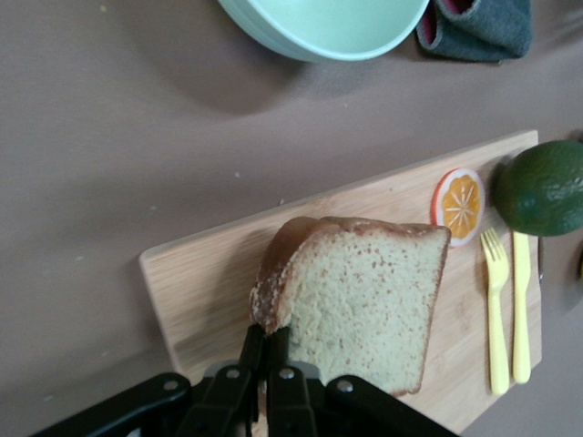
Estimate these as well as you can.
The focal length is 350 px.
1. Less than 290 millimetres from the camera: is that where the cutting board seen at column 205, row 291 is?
Yes.
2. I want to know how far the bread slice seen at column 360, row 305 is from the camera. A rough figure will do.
About 169 millimetres.
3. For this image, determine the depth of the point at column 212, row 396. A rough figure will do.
About 105 millimetres.
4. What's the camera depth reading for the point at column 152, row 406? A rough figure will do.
About 100 millimetres.
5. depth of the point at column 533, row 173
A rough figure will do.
About 239 millimetres.
